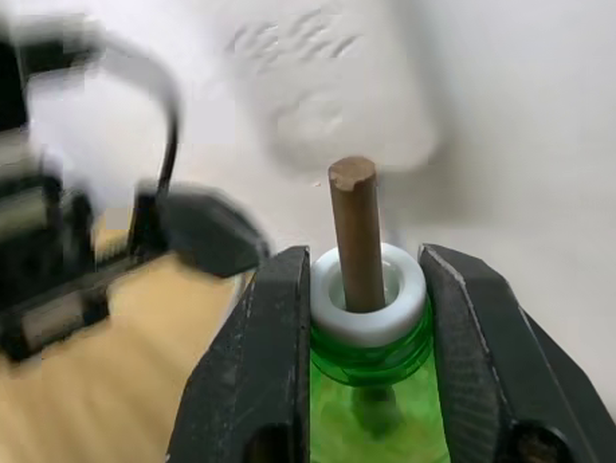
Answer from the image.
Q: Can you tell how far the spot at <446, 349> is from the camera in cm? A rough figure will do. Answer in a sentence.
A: It's roughly 8 cm from the lens.
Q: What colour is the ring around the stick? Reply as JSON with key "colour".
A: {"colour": "white"}
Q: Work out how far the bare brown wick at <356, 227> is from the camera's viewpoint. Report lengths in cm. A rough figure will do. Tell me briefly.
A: About 8 cm.
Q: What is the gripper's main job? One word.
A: Grasping
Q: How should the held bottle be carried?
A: Keep it upright and grip it gently so nothing spills.
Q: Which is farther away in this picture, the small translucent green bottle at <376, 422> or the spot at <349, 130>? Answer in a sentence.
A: The spot at <349, 130> is further away.
